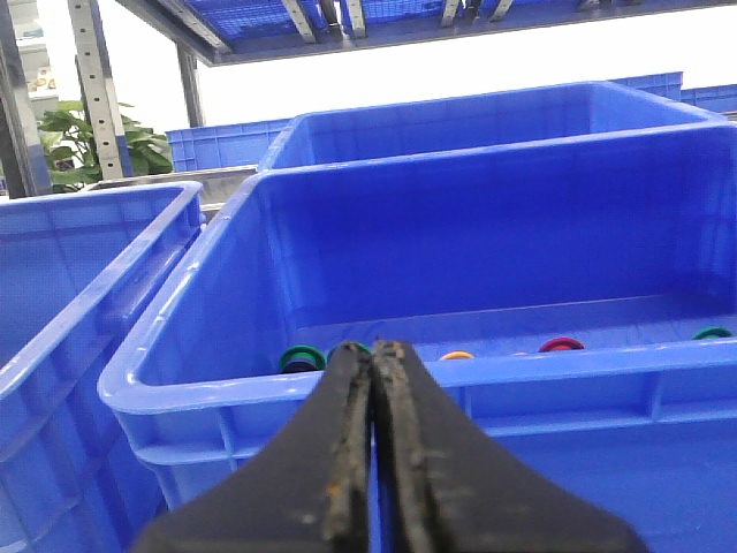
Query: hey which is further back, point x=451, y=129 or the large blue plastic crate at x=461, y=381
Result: Point x=451, y=129.
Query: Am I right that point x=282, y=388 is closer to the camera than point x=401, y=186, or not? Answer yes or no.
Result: Yes.
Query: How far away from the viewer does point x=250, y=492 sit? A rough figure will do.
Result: Around 63 mm.
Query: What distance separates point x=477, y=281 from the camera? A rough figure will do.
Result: Around 534 mm.
